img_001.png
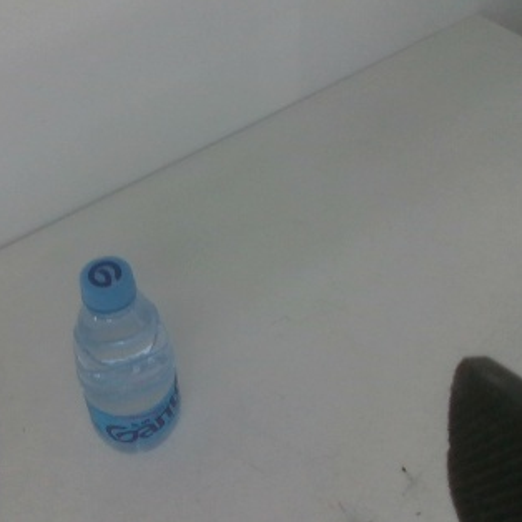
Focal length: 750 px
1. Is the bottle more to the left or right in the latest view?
left
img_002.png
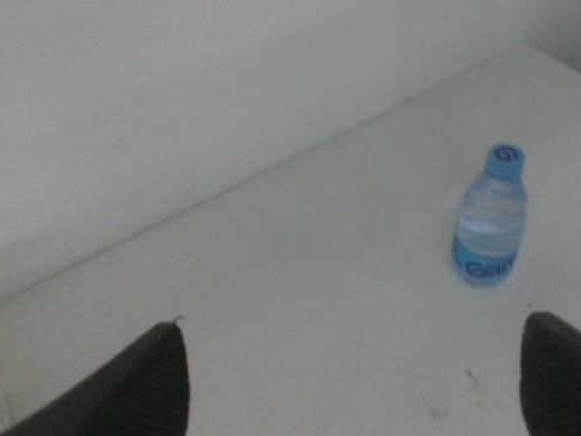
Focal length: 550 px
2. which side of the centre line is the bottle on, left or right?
right
